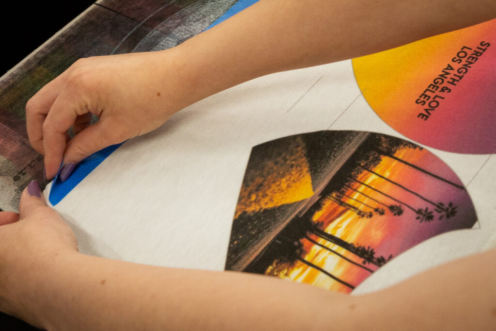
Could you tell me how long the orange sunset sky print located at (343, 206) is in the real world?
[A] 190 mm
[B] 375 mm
A

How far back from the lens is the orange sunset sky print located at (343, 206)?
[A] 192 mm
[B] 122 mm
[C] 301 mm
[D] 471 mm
D

